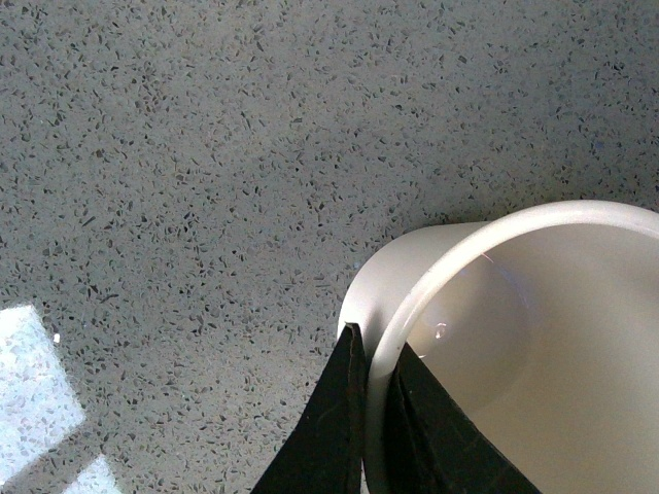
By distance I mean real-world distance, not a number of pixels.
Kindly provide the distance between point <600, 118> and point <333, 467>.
approximately 7.5 inches
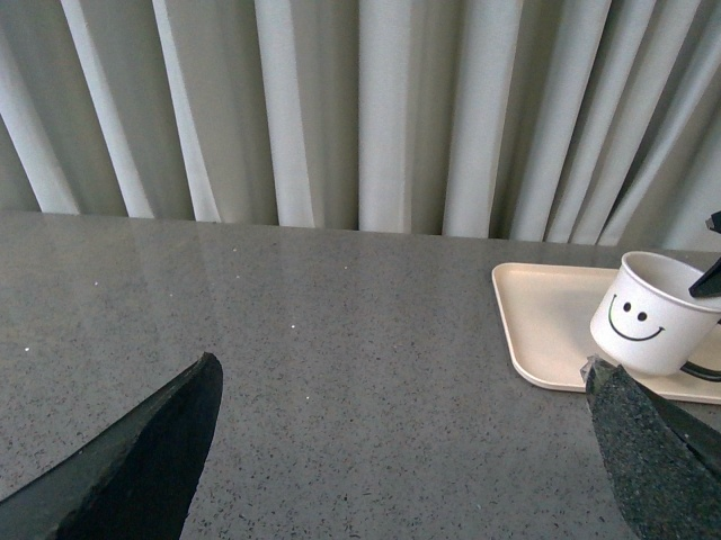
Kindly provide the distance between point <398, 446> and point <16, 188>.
approximately 30.6 inches
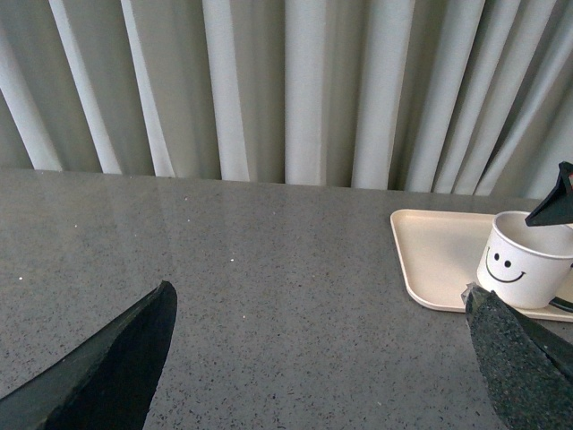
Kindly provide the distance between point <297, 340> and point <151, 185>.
approximately 18.0 inches
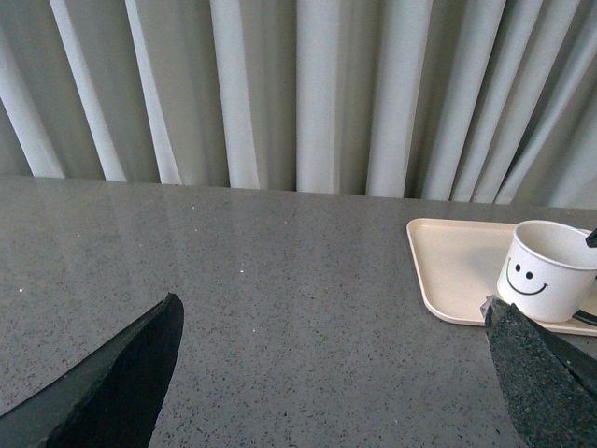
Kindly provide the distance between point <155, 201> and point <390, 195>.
approximately 16.8 inches
